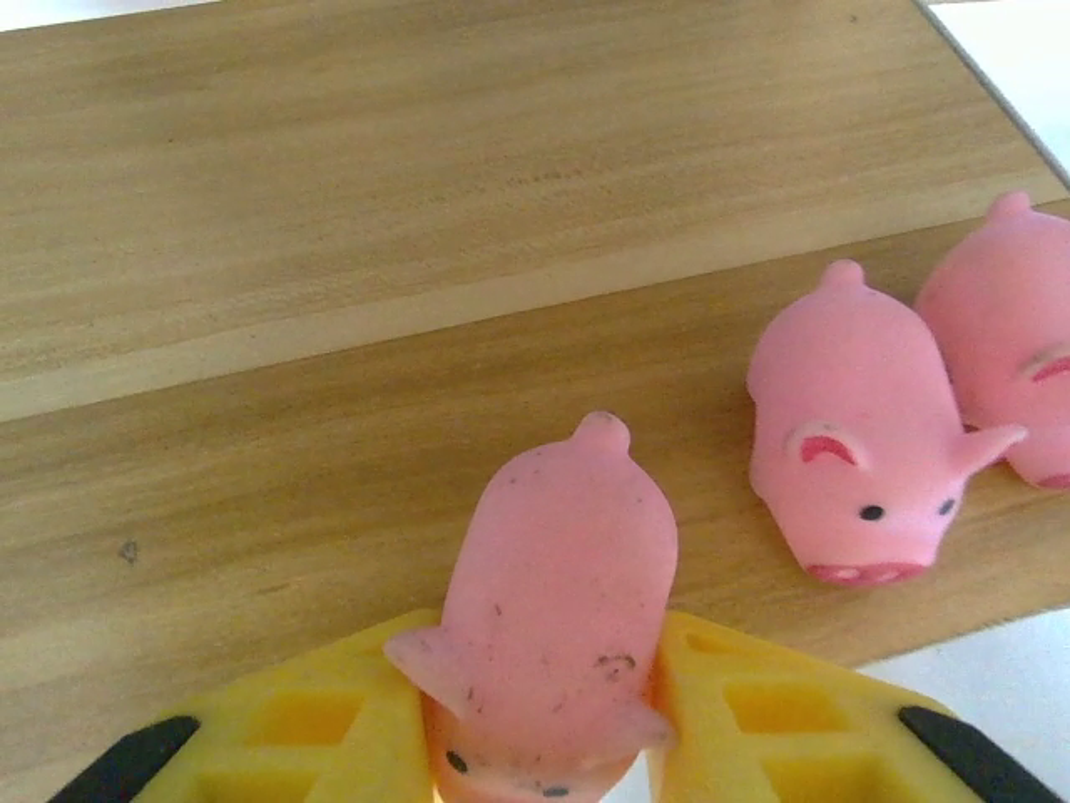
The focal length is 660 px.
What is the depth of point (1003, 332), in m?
0.106
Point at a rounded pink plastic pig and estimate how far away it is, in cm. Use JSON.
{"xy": [993, 301], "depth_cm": 10.9}
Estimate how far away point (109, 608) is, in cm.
10.7
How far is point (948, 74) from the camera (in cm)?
16.6
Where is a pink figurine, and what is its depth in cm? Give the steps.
Pixel: (863, 460)
Endpoints: (762, 336), (944, 530)
Span in pixels = √((944 − 762)² + (530 − 336)²) = 266 px
Real span ≈ 4.0 cm
Distance = focal length × real span ÷ span in pixels = 660 × 4.0 ÷ 266 = 9.9 cm
